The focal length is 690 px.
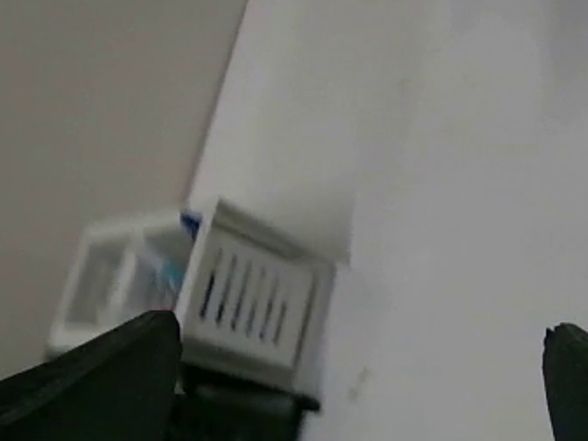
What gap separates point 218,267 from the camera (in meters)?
0.472

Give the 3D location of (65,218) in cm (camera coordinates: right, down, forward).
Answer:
(-22.0, -0.1, 70.2)

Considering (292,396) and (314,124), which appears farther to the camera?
(314,124)

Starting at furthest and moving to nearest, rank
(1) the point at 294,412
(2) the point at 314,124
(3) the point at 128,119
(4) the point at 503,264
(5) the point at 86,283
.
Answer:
(3) the point at 128,119, (2) the point at 314,124, (5) the point at 86,283, (1) the point at 294,412, (4) the point at 503,264

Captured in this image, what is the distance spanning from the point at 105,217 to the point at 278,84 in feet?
0.750

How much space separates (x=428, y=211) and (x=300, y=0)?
393 millimetres

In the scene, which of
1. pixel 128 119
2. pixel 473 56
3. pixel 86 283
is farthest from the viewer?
pixel 128 119

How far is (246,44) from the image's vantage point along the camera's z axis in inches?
33.98

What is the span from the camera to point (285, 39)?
0.791m

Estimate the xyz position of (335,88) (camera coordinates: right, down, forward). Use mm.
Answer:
(42, -128, 671)

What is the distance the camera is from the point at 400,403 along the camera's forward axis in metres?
0.455

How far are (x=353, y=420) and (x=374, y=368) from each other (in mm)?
40

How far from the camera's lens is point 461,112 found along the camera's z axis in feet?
1.718

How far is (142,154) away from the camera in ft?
2.514

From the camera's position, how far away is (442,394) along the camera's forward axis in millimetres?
430

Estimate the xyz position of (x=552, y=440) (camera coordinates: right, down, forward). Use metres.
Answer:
(0.144, 0.123, 0.361)

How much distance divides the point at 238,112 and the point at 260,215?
175 millimetres

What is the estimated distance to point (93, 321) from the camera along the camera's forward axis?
592 millimetres

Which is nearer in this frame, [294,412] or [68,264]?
[294,412]

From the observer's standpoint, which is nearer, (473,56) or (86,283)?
(473,56)

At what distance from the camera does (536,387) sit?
15.01 inches

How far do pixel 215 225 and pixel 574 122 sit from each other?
9.79 inches

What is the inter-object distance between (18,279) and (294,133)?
0.292m
